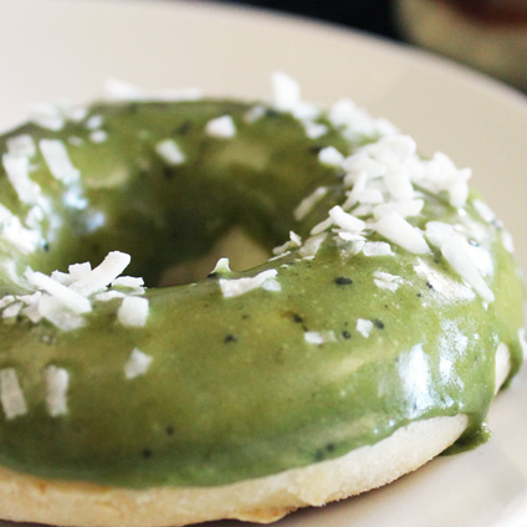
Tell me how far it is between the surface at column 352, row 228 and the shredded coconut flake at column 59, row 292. 1.7 inches.
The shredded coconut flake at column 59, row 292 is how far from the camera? 6.8 inches.
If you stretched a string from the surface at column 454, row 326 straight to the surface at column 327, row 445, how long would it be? 1.0 inches.
